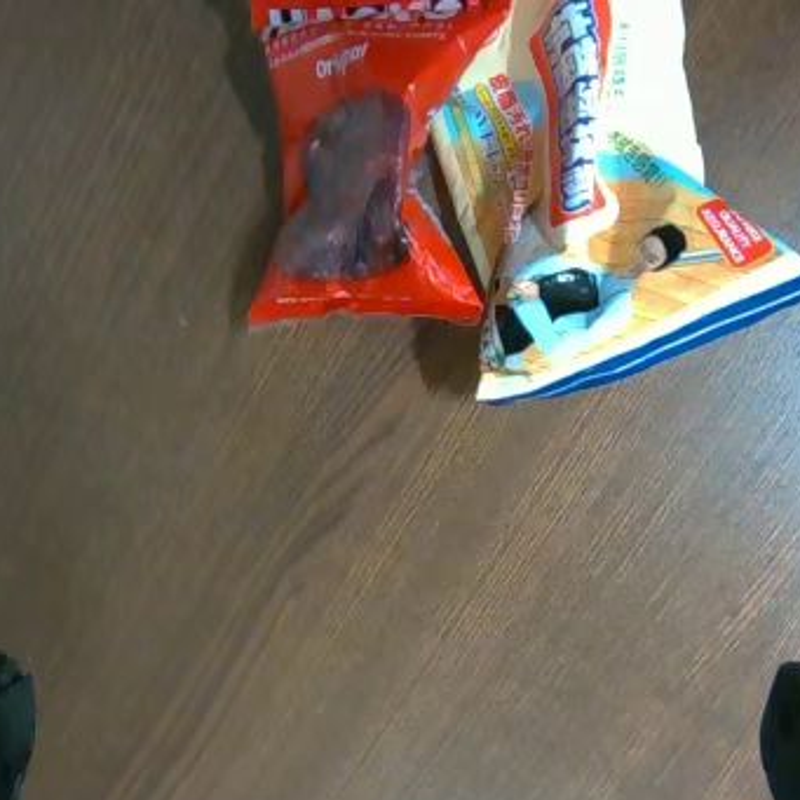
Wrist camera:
Would someone who claims the white snack bag @ (613,212) lies right of the image centre be mistaken?
A: no
B: yes
=> A
Dragging the white snack bag @ (613,212) to the right in the image: away from the centre or toward the centre?
A: toward the centre
B: away from the centre
=> B
